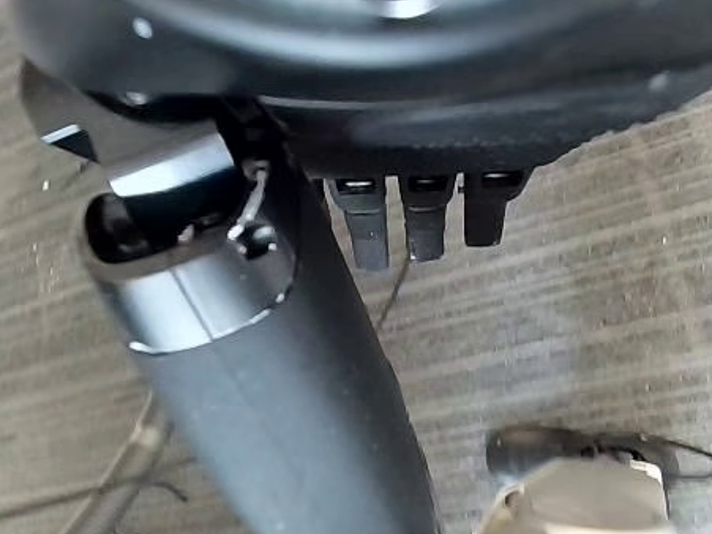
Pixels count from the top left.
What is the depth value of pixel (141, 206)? about 6.7 centimetres
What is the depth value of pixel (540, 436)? about 54.5 centimetres
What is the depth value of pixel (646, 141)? about 55.5 centimetres
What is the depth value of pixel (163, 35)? about 5.1 centimetres
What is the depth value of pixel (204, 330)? about 6.4 centimetres
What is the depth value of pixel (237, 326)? about 6.5 centimetres
